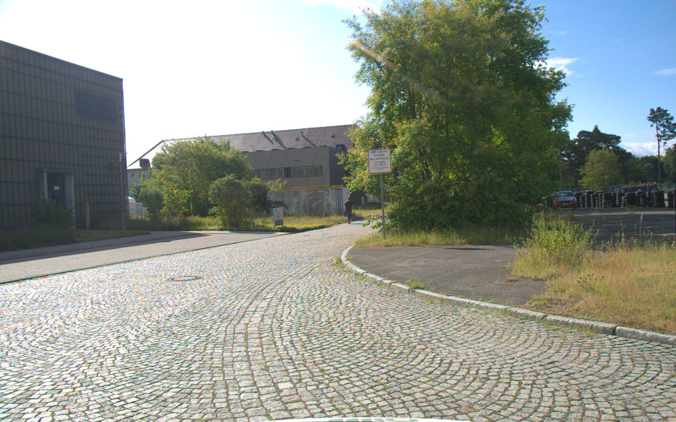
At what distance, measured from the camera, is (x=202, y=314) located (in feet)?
27.4

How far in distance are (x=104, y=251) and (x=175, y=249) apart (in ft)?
8.56

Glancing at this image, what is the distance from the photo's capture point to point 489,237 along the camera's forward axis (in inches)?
672

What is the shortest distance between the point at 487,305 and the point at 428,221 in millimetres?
11711

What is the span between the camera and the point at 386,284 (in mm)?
10262

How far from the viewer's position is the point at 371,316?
7630mm

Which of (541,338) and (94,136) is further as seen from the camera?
(94,136)

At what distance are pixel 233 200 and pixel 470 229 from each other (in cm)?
1900

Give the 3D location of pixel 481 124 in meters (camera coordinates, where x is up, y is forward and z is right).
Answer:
(3.01, 21.56, 5.23)

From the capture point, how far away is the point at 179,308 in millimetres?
8824

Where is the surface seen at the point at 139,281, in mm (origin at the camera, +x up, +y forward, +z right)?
(-1530, 12351, -4429)

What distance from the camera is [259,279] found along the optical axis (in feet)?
39.2

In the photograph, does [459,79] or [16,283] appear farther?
[459,79]

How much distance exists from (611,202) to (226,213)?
24.7 metres

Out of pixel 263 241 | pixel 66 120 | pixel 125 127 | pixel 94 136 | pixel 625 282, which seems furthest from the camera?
pixel 125 127

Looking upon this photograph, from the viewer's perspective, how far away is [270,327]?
730 centimetres

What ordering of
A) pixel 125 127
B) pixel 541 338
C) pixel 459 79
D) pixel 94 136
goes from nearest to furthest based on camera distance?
1. pixel 541 338
2. pixel 459 79
3. pixel 94 136
4. pixel 125 127

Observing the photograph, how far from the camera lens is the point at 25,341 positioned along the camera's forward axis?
689cm

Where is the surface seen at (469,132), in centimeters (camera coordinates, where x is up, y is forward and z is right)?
(251, 1984, 440)

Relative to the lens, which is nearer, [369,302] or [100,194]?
[369,302]

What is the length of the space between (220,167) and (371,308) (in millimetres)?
42527

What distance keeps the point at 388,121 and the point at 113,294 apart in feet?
43.1

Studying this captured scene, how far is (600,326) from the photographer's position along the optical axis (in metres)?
6.23
